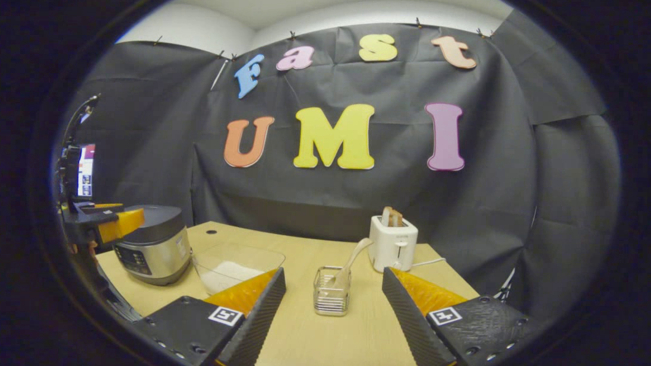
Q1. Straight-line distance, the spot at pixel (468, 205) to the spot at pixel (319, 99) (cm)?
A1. around 84.8 centimetres

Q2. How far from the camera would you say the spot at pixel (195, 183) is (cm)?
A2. around 95.1 centimetres

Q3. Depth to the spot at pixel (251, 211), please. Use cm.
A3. around 90.5 centimetres

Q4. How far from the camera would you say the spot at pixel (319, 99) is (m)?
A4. around 0.821 metres

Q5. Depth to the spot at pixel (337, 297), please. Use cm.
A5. around 31.5 centimetres

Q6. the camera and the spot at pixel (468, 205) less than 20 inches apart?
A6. no

